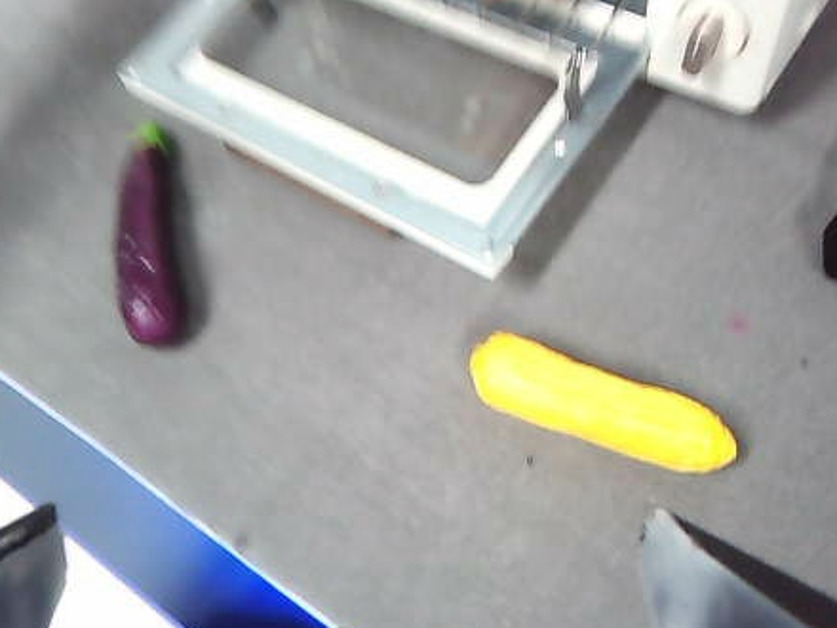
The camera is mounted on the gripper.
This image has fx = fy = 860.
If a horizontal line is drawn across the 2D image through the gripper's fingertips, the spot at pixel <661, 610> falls below it.
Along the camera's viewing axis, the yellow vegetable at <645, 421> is 41.2 cm out.
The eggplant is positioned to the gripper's left.
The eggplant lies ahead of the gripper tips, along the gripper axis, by 37.5 cm.
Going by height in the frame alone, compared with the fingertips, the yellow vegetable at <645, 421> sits higher.
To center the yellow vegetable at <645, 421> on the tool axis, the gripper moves 14.1 cm right and 10.4 cm down.
